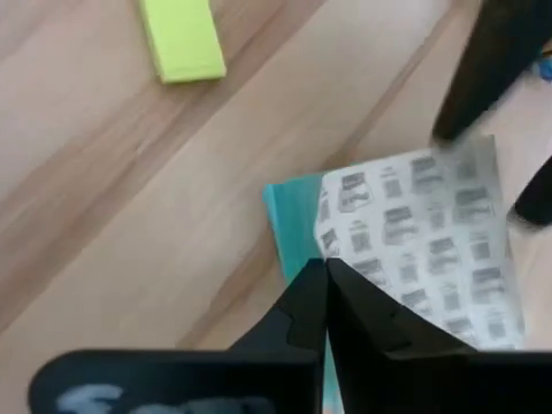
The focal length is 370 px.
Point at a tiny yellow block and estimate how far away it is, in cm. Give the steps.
Position in the image: (178, 18)
Opposite edges: (150, 45), (216, 31)
Size in pixels = √((216 − 150)² + (45 − 31)²) = 67 px
Physical size ≈ 2.0 cm
Depth = focal length × physical size ÷ size in pixels = 370 × 2.0 ÷ 67 = 11.0 cm
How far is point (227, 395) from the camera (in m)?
0.04
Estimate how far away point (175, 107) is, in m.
0.11
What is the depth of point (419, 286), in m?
0.13
